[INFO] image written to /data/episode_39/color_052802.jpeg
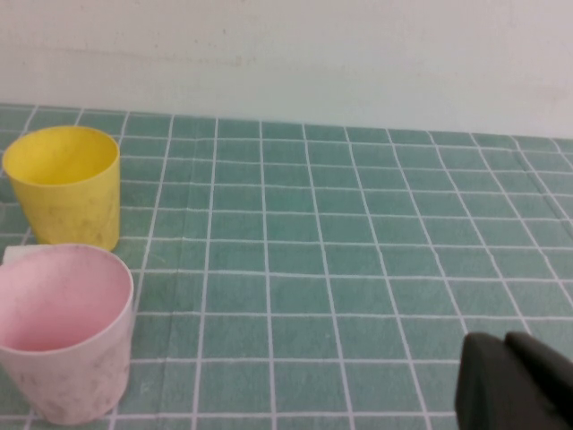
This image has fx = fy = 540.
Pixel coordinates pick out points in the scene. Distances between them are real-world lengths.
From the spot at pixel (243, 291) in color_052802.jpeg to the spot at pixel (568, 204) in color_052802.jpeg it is 0.365 metres.
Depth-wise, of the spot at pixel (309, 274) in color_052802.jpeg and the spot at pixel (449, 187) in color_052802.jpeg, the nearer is the spot at pixel (309, 274) in color_052802.jpeg.
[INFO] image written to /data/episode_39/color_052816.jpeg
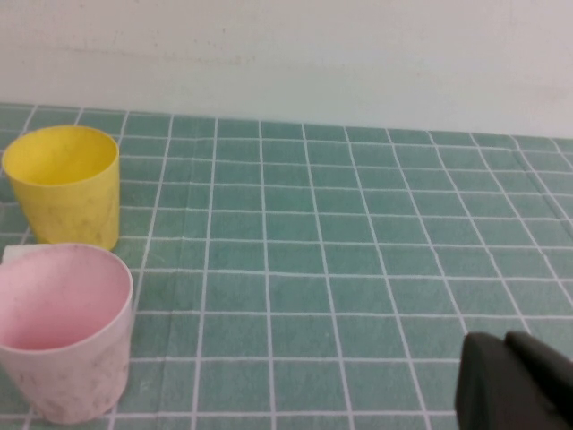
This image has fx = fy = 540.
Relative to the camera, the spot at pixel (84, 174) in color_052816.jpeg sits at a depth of 0.444 metres.
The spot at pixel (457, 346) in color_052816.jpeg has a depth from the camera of 0.409 metres.
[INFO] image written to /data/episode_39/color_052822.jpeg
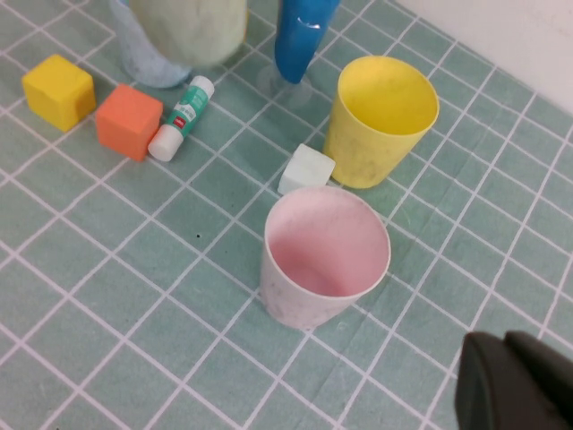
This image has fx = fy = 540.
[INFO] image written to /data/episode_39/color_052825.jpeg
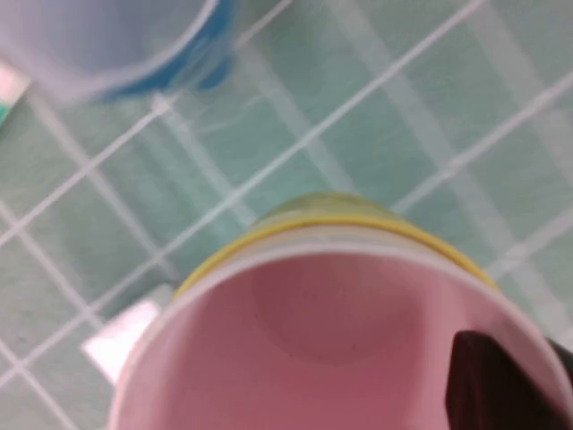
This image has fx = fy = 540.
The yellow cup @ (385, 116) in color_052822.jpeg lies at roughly 0.459 metres from the camera.
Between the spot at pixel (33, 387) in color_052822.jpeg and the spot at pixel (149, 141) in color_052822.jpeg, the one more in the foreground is the spot at pixel (33, 387) in color_052822.jpeg.
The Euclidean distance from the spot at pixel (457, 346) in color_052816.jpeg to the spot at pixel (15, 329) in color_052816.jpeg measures 0.304 metres.
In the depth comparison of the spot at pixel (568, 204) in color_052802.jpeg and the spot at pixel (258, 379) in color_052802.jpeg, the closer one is the spot at pixel (258, 379) in color_052802.jpeg.
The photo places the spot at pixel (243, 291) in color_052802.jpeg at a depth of 0.430 metres.
